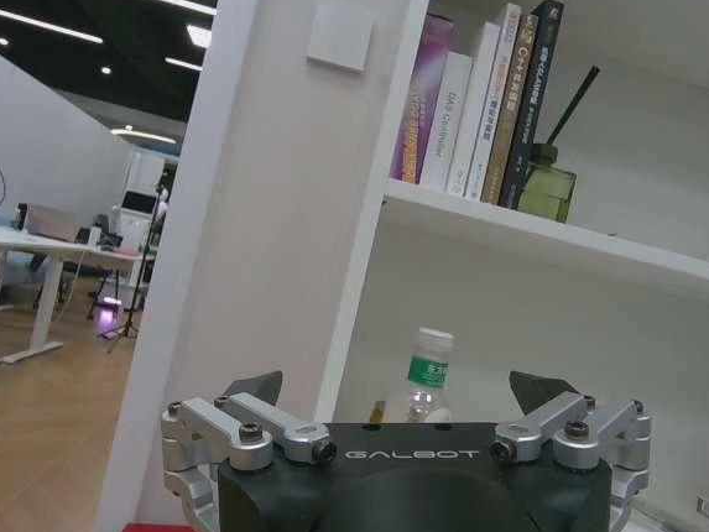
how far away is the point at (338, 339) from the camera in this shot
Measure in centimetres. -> 47.5 centimetres
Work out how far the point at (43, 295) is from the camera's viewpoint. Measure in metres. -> 3.138 metres
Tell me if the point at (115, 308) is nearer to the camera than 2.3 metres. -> no
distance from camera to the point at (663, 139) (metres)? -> 0.769 metres
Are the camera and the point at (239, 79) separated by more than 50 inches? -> no
